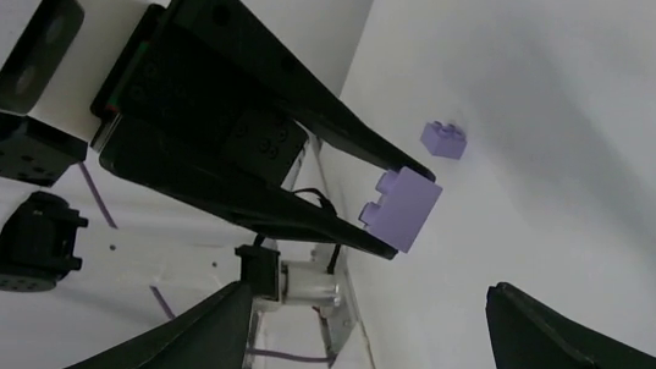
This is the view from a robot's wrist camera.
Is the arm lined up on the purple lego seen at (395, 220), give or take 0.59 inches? no
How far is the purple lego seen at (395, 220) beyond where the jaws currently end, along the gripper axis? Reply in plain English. The axial distance from the jaws to the purple lego seen at (395, 220) is 2 inches.
